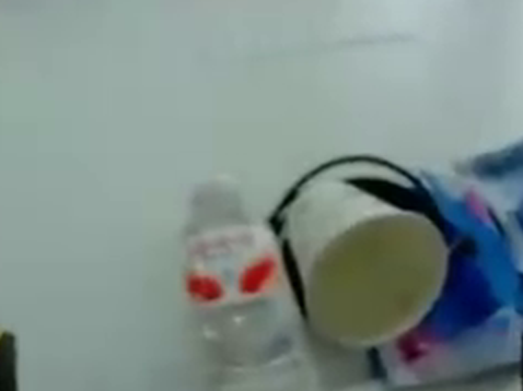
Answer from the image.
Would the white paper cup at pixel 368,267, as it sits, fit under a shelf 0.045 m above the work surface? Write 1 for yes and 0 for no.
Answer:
0
